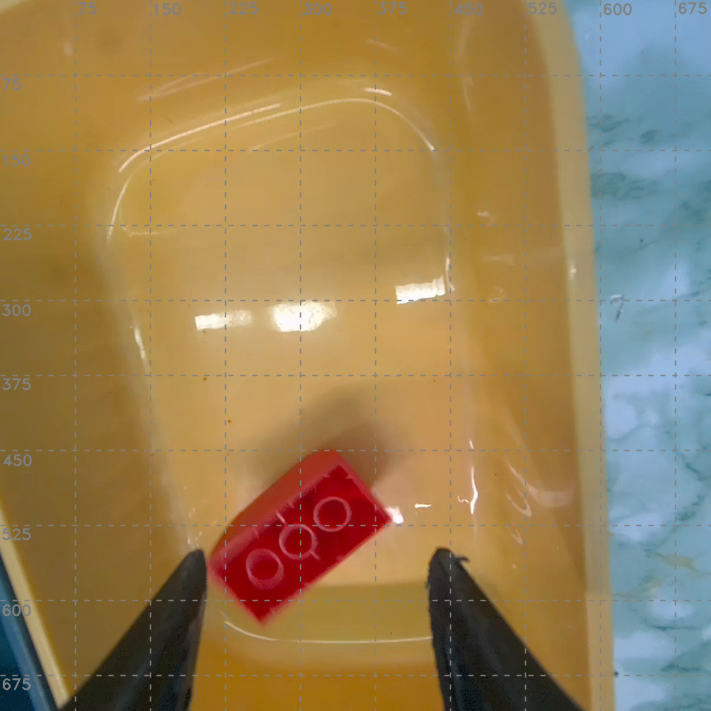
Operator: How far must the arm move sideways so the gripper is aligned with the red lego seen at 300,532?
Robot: 0.003m to the left
